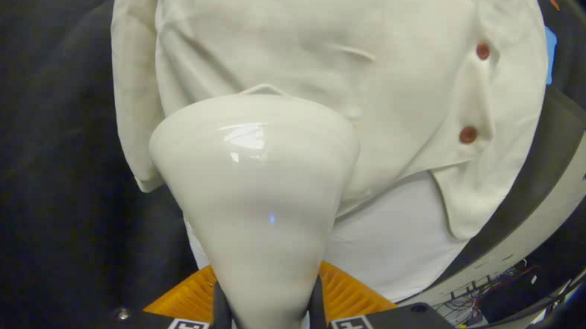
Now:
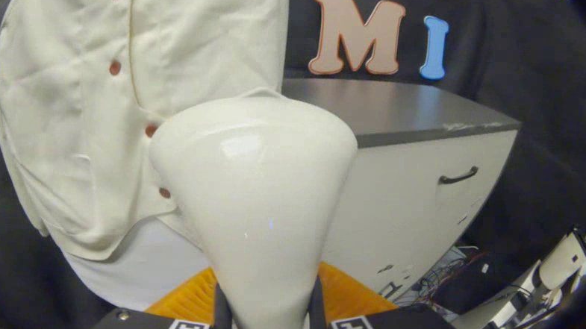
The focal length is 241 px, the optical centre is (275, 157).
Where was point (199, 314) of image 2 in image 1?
on the gripper
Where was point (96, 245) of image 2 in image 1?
hidden
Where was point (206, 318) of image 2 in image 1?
on the gripper
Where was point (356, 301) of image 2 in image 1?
on the gripper
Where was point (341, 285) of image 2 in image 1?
on the gripper
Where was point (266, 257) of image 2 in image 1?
moved
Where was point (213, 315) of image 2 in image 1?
on the gripper
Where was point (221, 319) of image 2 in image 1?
on the gripper
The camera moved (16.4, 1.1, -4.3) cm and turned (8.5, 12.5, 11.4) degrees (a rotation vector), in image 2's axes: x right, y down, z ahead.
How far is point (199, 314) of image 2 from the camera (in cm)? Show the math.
Same point in image 1: it moves with the camera, so can't triangulate
Estimated depth ~ 7.4 cm
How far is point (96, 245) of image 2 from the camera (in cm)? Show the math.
Same point in image 1: hidden, so can't triangulate
Estimated depth ~ 24.8 cm
